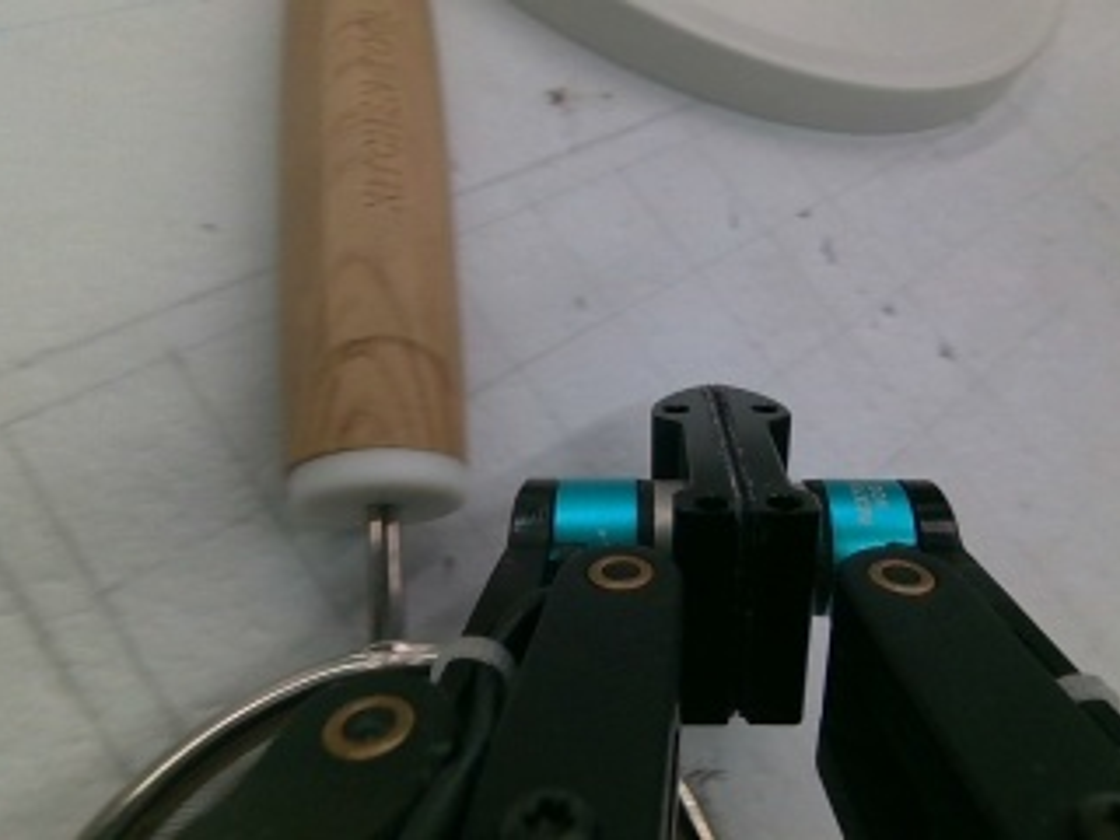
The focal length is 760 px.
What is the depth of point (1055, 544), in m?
0.141
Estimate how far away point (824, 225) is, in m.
0.153
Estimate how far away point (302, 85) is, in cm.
11.0
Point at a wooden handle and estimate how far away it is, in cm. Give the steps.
Location: (369, 246)
Endpoints: (280, 235), (448, 225)
Size in the image = sqrt((448 - 280)^2 + (235 - 225)^2) = 168 px
Physical size ≈ 2.2 cm
Distance from the camera = focal length * physical size / size in the image = 760 * 2.2 / 168 = 10.0 cm
